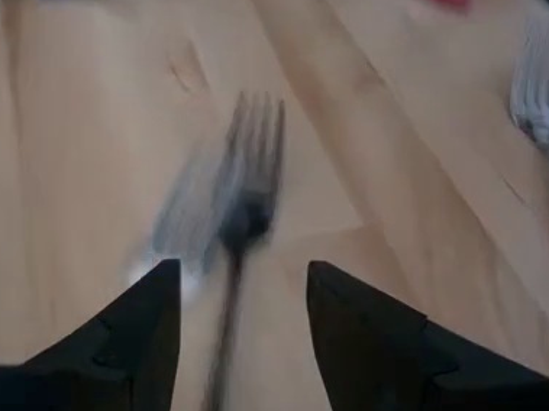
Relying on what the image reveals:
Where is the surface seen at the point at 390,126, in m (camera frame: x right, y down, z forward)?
(0.055, -0.038, 0.237)

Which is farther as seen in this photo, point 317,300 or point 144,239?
point 144,239

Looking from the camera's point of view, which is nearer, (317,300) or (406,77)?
(317,300)

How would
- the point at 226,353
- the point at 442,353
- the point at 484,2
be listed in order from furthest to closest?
the point at 484,2 → the point at 226,353 → the point at 442,353

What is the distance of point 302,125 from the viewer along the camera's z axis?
0.742 feet

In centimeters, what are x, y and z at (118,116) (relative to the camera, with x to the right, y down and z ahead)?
(-7.2, -4.1, 20.8)

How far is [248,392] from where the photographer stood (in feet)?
0.50

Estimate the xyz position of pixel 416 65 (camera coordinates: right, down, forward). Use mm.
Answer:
(76, -76, 267)

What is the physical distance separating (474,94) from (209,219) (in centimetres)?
16.4

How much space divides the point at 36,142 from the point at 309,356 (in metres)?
0.14

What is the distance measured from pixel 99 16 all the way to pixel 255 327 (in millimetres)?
188

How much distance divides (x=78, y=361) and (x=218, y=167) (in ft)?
0.48

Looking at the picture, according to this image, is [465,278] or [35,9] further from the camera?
[35,9]

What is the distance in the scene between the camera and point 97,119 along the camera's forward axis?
0.20 m

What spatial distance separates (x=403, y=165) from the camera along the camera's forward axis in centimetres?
22.4

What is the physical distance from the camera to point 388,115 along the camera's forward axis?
9.50 inches

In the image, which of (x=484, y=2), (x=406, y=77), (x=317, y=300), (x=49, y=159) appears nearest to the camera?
(x=317, y=300)

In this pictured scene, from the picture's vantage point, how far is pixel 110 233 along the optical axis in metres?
0.17

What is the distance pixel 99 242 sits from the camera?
172 millimetres

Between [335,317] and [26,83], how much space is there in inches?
7.57

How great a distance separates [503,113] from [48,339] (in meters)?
0.24

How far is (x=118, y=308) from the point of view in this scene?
7.4cm

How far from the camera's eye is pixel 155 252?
0.570ft
